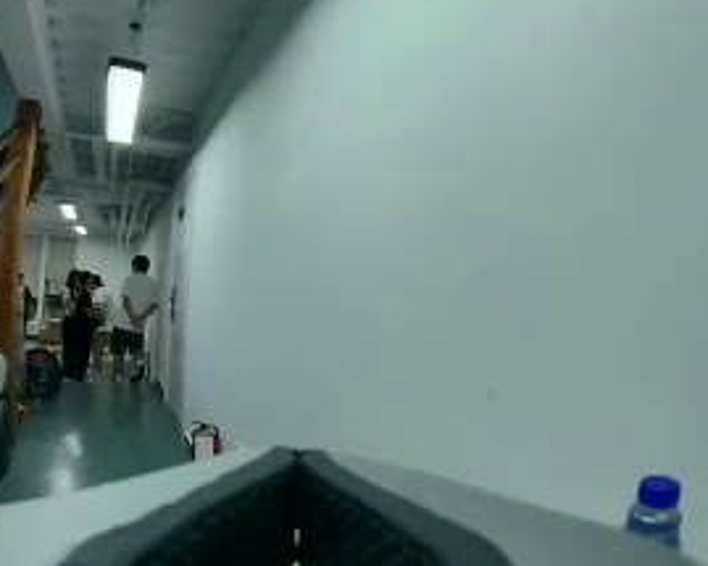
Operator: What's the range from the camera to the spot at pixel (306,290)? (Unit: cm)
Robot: 123 centimeters
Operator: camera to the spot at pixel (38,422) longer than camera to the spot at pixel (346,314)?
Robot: Yes
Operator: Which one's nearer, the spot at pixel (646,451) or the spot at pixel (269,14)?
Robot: The spot at pixel (646,451)
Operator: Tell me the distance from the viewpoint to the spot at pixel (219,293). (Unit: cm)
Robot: 211 centimeters
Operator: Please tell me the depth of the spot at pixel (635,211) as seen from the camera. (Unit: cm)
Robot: 47 centimeters
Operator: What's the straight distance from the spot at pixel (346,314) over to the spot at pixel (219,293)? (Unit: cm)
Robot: 129 centimeters
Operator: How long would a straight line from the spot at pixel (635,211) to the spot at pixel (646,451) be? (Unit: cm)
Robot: 30 centimeters
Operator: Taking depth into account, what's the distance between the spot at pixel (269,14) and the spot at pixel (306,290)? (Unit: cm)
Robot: 152 centimeters
